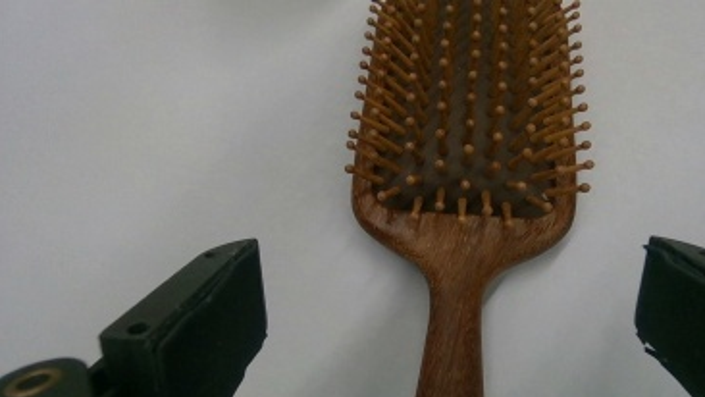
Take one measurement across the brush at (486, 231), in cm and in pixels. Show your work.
True span: about 6.9 cm
Opposite edges: (368, 231), (565, 231)
Apparent span = 565 - 368 = 197 px
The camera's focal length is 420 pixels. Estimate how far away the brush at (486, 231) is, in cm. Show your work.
Distance from the camera = focal length * true span / apparent span = 420 * 6.9 / 197 = 14.7 cm
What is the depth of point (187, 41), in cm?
20.6
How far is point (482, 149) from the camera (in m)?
0.147
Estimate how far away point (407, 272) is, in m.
0.158
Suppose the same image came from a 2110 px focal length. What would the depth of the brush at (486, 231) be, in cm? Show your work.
Distance from the camera = focal length * true span / apparent span = 2110 * 6.9 / 197 = 73.9 cm
